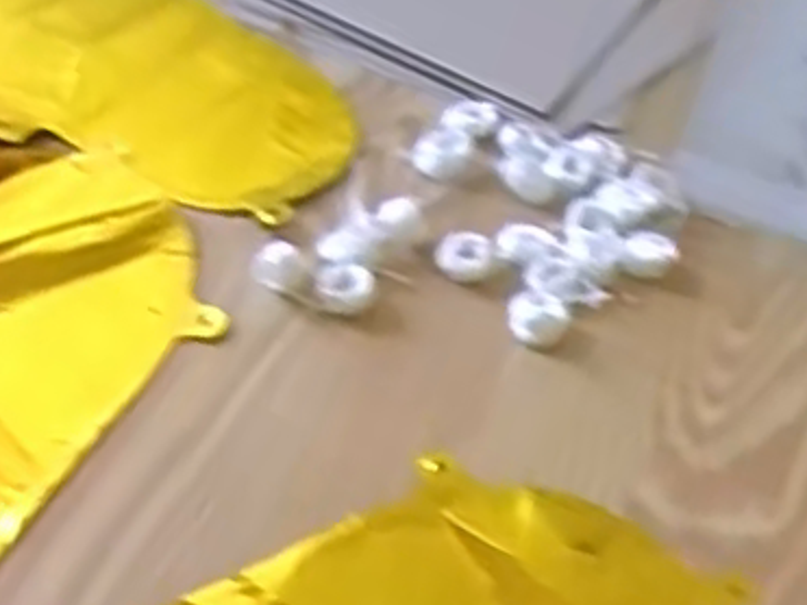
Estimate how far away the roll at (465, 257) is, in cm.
52.3
